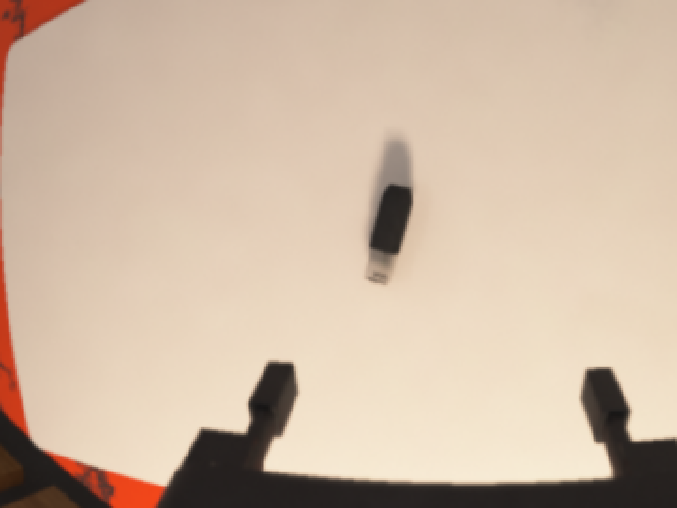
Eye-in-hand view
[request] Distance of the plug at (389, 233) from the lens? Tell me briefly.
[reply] Roughly 9.8 in.
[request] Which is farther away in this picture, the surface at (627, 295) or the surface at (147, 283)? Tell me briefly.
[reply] The farther one is the surface at (147, 283).
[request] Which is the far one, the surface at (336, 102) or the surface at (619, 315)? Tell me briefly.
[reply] The surface at (336, 102).
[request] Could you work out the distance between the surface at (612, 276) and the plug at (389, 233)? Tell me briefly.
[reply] approx 4.1 in
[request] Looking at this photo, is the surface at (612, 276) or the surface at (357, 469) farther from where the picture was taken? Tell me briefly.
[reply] I'd go with the surface at (357, 469).
